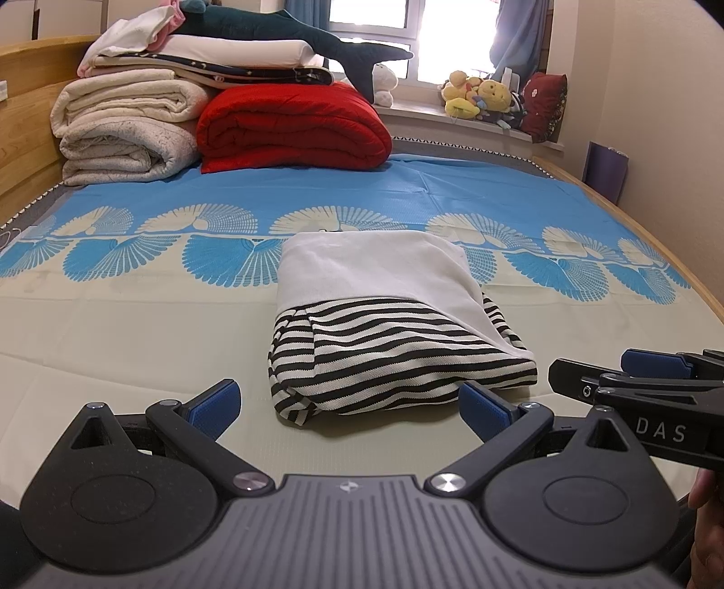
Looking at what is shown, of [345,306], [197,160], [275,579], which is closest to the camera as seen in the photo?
[275,579]

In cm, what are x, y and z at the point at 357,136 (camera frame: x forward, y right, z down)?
(86.9, 0.7, -46.5)

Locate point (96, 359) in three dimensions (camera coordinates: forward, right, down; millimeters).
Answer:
(326, -328, 76)

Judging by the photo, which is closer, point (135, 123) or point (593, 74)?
point (135, 123)

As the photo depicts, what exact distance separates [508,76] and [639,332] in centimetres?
175.5

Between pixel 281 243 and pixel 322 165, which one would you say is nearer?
pixel 281 243

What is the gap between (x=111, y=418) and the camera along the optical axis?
7.6 centimetres

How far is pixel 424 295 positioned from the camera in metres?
0.37

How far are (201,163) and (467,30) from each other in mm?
1982

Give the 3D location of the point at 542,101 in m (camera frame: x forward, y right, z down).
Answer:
(1.217, 0.909, -0.962)

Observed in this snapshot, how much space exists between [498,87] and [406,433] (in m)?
1.64

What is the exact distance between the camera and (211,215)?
652 millimetres

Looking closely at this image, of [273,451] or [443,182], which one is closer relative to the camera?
[273,451]

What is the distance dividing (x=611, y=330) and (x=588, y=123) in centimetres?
139.2

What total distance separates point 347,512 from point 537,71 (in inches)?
88.04

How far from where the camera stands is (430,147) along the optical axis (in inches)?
50.64

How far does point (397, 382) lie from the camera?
288mm

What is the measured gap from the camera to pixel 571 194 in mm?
1005

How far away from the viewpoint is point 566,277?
1.853ft

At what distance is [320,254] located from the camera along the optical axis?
0.41 meters

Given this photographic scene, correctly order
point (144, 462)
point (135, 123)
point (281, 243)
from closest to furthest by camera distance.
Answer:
point (144, 462), point (281, 243), point (135, 123)

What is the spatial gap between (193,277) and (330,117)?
0.61 m

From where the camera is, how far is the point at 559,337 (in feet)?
1.40
